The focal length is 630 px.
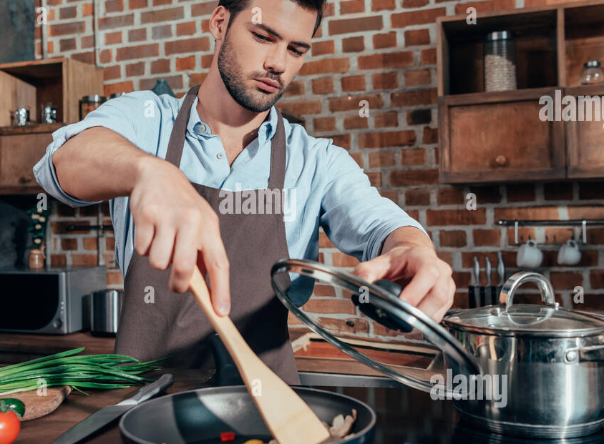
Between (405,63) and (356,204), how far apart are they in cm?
141

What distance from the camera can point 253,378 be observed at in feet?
2.64

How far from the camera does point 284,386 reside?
82 centimetres

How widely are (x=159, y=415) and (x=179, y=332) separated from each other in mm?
646

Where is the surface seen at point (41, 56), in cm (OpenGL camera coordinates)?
(-141, 90, -337)

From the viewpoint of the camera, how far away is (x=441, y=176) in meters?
2.50

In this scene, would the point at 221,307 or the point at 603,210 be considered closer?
the point at 221,307

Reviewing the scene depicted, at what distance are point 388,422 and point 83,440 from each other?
1.49 feet

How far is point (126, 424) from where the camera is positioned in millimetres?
740

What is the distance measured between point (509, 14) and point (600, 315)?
181cm

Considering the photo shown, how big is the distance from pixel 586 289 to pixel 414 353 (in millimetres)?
789

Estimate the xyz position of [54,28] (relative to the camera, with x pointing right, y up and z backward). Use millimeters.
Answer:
(-1328, 1041, -3338)

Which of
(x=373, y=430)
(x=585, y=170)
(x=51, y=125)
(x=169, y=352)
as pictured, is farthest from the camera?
(x=51, y=125)

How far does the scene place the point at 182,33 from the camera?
10.3 feet

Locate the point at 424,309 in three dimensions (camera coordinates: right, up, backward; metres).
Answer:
(0.20, -0.14, -1.05)

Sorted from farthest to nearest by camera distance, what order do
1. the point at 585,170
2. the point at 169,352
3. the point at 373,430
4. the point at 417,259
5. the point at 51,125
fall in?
1. the point at 51,125
2. the point at 585,170
3. the point at 169,352
4. the point at 417,259
5. the point at 373,430

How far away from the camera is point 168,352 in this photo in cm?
149

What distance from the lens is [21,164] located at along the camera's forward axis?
9.60ft

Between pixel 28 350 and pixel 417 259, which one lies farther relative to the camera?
pixel 28 350

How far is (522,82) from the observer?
8.91ft

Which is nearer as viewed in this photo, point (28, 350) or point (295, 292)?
point (295, 292)

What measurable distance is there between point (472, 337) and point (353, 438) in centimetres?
32

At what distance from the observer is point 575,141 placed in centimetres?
237
